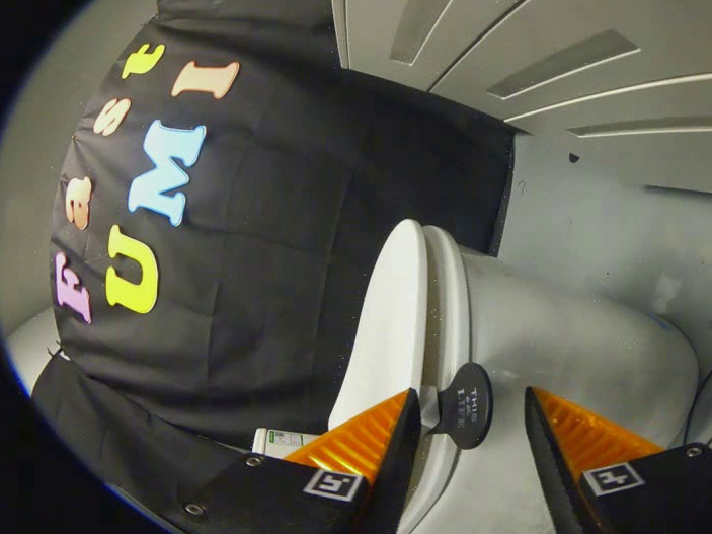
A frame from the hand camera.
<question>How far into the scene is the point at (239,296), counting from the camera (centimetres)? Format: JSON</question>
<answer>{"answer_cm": 105.6}</answer>
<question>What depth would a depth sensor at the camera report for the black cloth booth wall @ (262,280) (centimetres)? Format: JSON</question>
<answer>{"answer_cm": 105.3}</answer>
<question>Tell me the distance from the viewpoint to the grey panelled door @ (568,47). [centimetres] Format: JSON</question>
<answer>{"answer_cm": 14.9}</answer>
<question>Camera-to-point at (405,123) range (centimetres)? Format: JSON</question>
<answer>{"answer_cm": 101.8}</answer>
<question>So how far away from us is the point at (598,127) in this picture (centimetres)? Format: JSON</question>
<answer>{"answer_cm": 27.1}</answer>
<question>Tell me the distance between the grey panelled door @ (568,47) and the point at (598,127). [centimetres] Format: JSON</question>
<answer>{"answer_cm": 17.7}</answer>
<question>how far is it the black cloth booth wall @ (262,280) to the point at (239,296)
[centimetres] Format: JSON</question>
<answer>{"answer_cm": 10.6}</answer>
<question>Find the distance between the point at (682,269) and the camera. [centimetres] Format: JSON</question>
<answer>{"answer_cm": 35.1}</answer>
